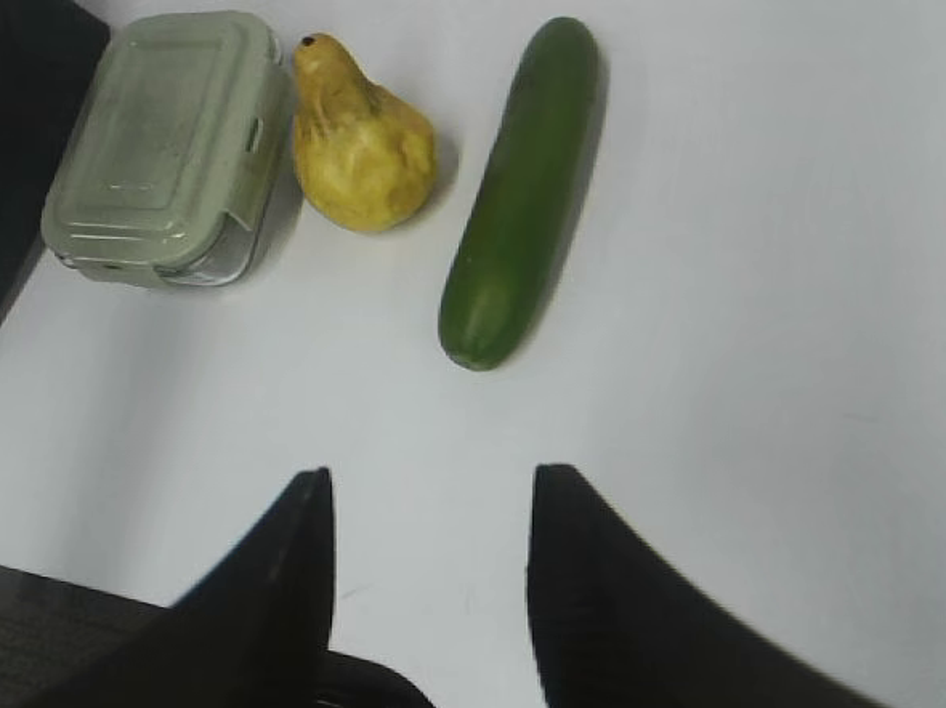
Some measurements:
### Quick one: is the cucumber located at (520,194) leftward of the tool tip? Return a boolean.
false

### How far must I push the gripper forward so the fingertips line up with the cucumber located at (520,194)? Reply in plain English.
The gripper's remaining advance to be level with the cucumber located at (520,194) is 9.3 inches.

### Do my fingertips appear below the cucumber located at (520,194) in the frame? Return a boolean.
True.

